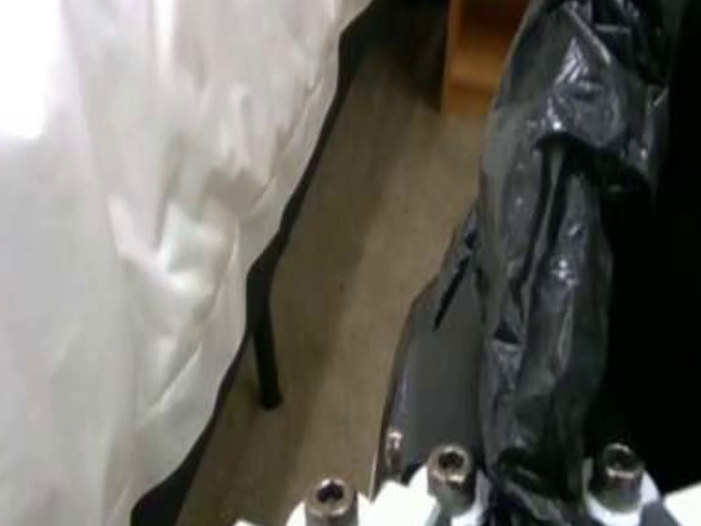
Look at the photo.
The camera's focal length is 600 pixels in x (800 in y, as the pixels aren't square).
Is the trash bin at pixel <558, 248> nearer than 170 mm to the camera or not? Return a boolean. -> true
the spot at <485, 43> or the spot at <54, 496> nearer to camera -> spot at <54, 496>
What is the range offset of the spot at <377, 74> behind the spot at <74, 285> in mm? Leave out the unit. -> 1007
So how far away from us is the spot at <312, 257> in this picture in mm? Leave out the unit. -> 945
